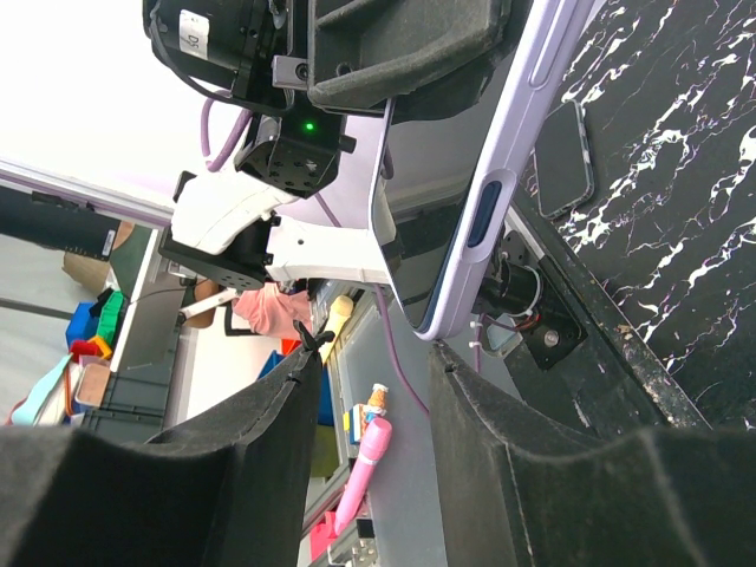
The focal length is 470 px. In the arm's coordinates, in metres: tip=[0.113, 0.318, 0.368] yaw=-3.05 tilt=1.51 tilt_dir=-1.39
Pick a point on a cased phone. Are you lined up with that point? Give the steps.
Cased phone: at (502, 165)
Where the gripper would land if it went straight down: right of the picture
Offset right in the picture ~ 0.070 m (measured in the arm's xy plane; from this camera angle, the point appears left of the landing spot)
Offset up in the picture ~ 0.014 m
Picture right, in the arm's axes = (cos(yaw), sin(yaw)) = (cos(-3.05), sin(-3.05)) = (-0.996, -0.091)
Picture up, in the arm's axes = (-sin(yaw), cos(yaw)) = (0.091, -0.996)
Move = offset right * picture right + offset up * picture up = 0.070 * (-0.996, -0.091) + 0.014 * (0.091, -0.996) = (-0.068, -0.020) m
Goal = tip + move = (0.113, 0.318) + (-0.068, -0.020) = (0.045, 0.298) m
Length of the move = sqrt((-0.068)**2 + (-0.020)**2) = 0.071 m
Lined up (within 0.02 m)? 0.071 >= 0.02, so no
